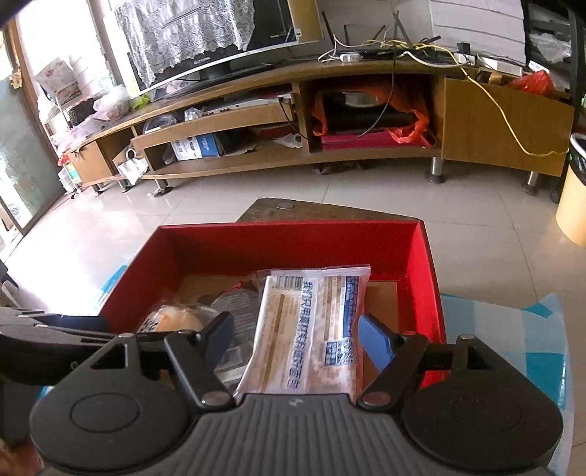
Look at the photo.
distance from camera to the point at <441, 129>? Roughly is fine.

The distance from the camera to the point at <441, 129> is 61 cm.

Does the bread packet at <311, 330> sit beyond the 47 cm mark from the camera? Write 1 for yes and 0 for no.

0

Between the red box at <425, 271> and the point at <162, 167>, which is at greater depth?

Of the red box at <425, 271> and the point at <162, 167>, the one with the larger depth is the point at <162, 167>.

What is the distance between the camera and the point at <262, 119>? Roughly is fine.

The range from the camera to the point at <262, 119> is 70 cm.

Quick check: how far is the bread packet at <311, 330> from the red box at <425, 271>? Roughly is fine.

The segment joining the bread packet at <311, 330> and the red box at <425, 271> has a length of 10 cm.

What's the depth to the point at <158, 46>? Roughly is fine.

From where the picture was taken, the point at <158, 46> is about 75 cm away.

